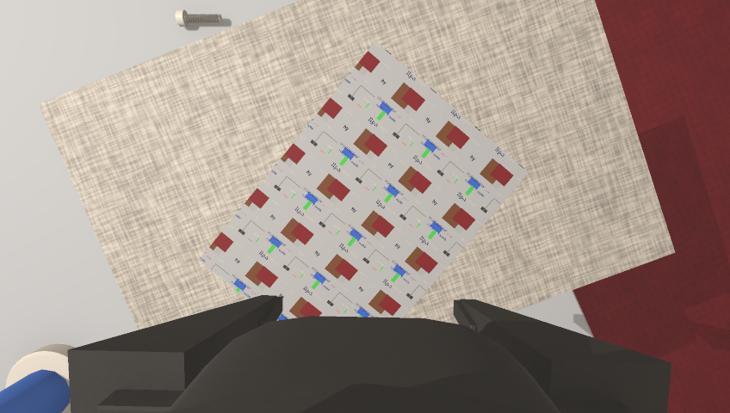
From where the picture was taken, the bolt at pixel column 188, row 18 is about 39.3 centimetres away.
The estimated depth of pixel column 294, row 3 from the camera is 40.1 centimetres.
Of pixel column 129, row 98 and pixel column 652, row 329, the one nearer the lens is pixel column 129, row 98.
The range from the camera to pixel column 314, row 267 is 42.3 centimetres.
The depth of pixel column 355, row 300 is 42.6 centimetres.
Pixel column 42, row 52 sits 40.6 centimetres from the camera.
Pixel column 197, row 300 sits 42.7 centimetres from the camera.
